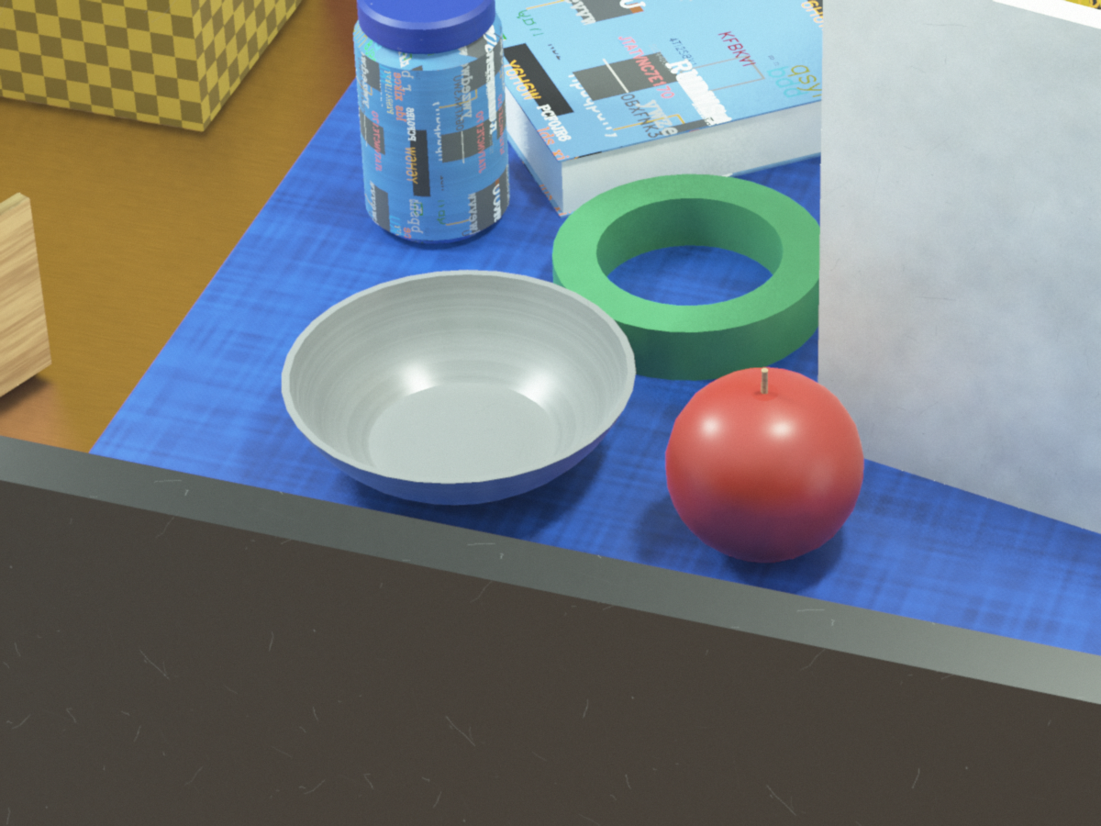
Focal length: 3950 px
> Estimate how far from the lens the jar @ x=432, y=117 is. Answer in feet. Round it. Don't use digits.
five feet
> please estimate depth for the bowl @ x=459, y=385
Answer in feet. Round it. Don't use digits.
five feet
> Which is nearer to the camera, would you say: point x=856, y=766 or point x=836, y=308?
point x=856, y=766
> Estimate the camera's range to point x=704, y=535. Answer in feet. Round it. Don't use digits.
five feet
